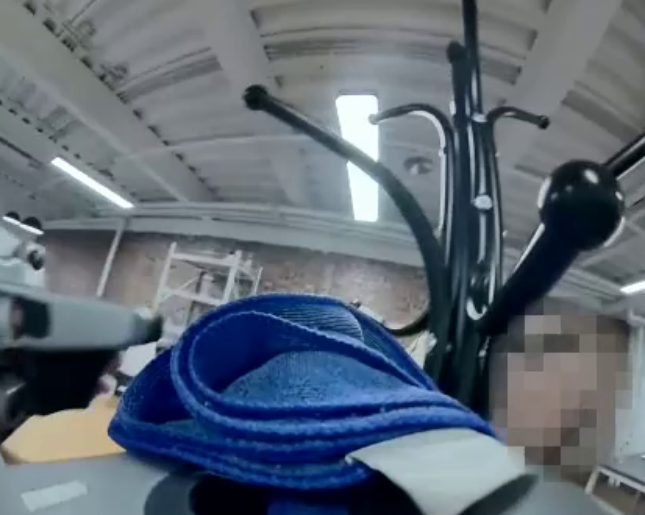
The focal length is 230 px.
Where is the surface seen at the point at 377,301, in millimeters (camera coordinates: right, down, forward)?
(570, 451, 2381)

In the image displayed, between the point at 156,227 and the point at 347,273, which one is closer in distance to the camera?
the point at 347,273

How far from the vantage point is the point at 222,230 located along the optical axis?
117.82 inches

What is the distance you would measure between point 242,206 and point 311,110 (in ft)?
4.121

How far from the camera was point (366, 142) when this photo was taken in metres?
1.182

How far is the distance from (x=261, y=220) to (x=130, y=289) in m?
2.295

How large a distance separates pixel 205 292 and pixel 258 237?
932 millimetres

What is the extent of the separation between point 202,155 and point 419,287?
8.812 ft

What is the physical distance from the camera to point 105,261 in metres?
3.098

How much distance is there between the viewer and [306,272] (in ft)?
8.575

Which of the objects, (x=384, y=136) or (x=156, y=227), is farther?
(x=156, y=227)

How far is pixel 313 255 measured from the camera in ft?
8.789

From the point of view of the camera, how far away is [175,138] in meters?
2.106

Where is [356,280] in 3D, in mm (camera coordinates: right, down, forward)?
(367, 236, 2497)

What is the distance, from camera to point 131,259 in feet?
10.154

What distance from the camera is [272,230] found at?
9.363ft

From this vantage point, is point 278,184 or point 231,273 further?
point 278,184
